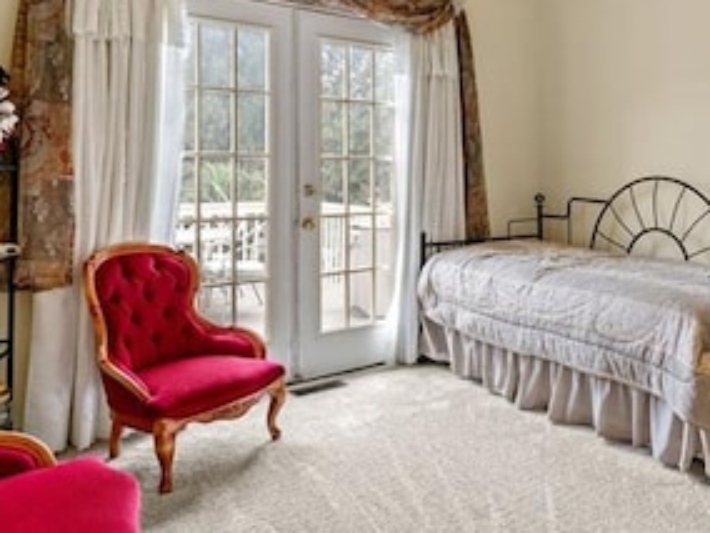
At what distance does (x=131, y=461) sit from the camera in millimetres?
3228

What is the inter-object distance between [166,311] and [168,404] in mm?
597

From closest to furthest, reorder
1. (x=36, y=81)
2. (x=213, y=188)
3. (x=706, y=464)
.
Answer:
(x=706, y=464) → (x=36, y=81) → (x=213, y=188)

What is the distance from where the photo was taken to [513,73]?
4.61m

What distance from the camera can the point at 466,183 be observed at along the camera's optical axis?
4.39 meters

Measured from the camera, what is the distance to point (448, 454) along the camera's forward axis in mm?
2994

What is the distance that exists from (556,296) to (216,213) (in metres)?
1.82

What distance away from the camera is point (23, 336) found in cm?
340

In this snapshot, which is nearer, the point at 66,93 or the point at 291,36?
the point at 66,93

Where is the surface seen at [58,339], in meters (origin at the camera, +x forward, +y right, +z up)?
(3.34, -1.18, -0.27)

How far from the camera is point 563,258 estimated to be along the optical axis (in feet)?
12.1

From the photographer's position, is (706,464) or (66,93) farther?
(66,93)

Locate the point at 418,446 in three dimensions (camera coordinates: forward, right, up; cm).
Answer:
(310, 31, -77)

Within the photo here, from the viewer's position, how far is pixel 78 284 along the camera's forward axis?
3343 millimetres

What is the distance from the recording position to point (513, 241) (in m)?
4.44

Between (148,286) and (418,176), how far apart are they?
166 centimetres

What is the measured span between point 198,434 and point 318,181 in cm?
143

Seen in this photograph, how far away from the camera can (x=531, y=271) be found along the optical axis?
135 inches

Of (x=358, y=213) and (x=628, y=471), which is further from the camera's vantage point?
(x=358, y=213)

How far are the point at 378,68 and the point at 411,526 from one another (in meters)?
2.72

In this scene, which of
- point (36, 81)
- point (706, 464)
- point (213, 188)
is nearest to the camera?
point (706, 464)

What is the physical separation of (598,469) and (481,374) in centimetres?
124

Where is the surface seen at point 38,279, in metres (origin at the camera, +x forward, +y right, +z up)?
(3.25, -1.24, -0.02)
